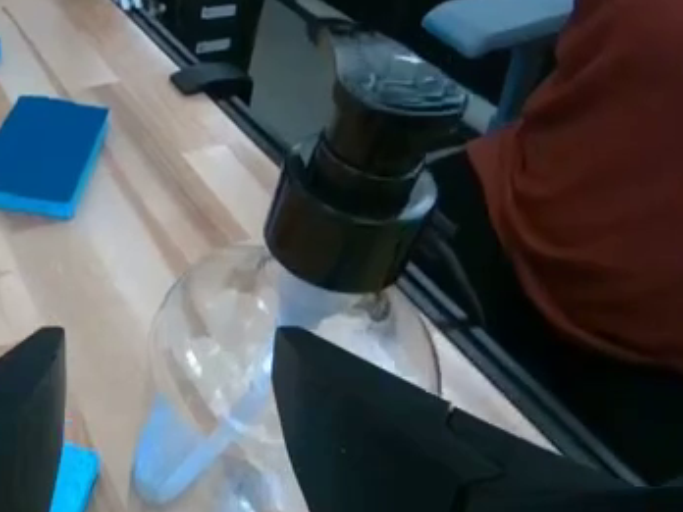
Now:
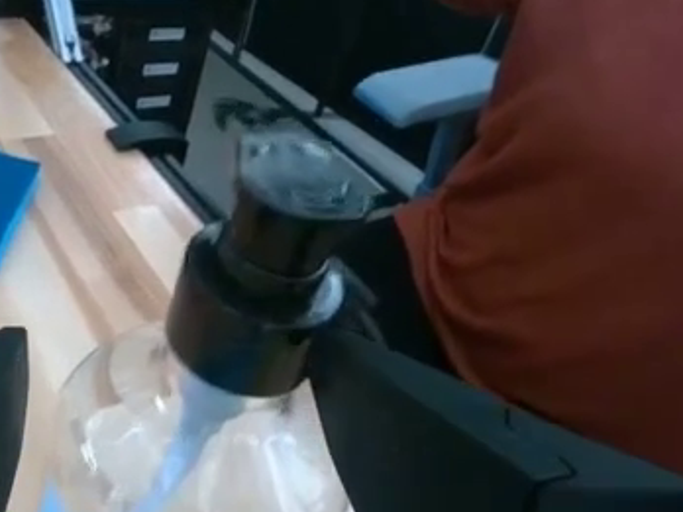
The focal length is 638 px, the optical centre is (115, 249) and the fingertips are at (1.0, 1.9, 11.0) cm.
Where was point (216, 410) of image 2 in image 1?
[313, 310]
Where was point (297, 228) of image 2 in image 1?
[397, 126]
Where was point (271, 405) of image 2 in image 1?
[367, 301]
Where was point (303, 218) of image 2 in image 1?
[402, 116]
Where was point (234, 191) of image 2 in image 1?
[332, 96]
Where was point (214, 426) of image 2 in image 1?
[312, 324]
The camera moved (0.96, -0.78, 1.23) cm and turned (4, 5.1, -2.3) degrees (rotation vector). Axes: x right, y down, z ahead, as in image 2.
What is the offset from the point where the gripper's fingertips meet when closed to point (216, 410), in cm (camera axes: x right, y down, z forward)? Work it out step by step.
Same point in image 1: (313, 310)
Lens distortion: small
Corrected for the turn = (313, 310) rotated by (-4, -5.1, 2.3) degrees = (250, 360)
Shift in y = 360 − 410 = -50 px
Pixels from centre = 360 − 249 = 111 px
Depth = (focal length × move down − pixels from centre × move ahead) ÷ shift = (638 × (-0.78) − 111 × 1.23) ÷ (-50) = (-497.64 − 136.53) ÷ (-50) = -634.17 ÷ (-50) = 12.7 cm
Right of the camera = (x − centre x) × depth ÷ focal length = (216 − 115) × 12.7 ÷ 638 = 2.0 cm
Down from the camera = (y − centre y) × depth ÷ focal length = (410 − 249) × 12.7 ÷ 638 = 3.2 cm
Offset = (right, down, depth) − fingertips = (2.0, 3.2, 12.7) − (1.0, 1.9, 11.0) = (1.0, 1.3, 1.7) cm
Would closing now pinch that exact spot? no
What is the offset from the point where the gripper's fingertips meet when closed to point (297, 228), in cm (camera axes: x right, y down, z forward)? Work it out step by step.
Same point in image 1: (397, 126)
Lens distortion: small
Corrected for the turn = (397, 126) rotated by (-4, -5.1, 2.3) degrees = (333, 185)
Shift in y = 185 − 228 = -43 px
Pixels from centre = 185 − 249 = -64 px
Depth = (focal length × move down − pixels from centre × move ahead) ÷ shift = (638 × (-0.78) − (-64) × 1.23) ÷ (-43) = (-497.64 − (-78.72)) ÷ (-43) = -418.92 ÷ (-43) = 9.7 cm
Right of the camera = (x − centre x) × depth ÷ focal length = (297 − 115) × 9.7 ÷ 638 = 2.8 cm
Down from the camera = (y − centre y) × depth ÷ focal length = (228 − 249) × 9.7 ÷ 638 = -0.3 cm
Offset = (right, down, depth) − fingertips = (2.8, -0.3, 9.7) − (1.0, 1.9, 11.0) = (1.8, -2.2, -1.3) cm
Would closing now pinch that exact spot? no
